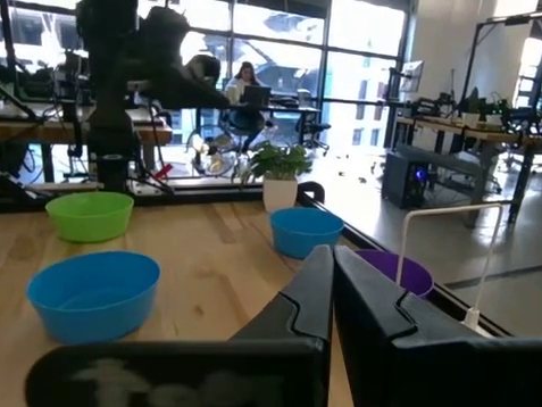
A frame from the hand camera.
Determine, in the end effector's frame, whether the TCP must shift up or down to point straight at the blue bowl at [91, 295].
down

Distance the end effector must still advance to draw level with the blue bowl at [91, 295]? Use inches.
10.0 in

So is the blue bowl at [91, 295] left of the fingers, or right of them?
left

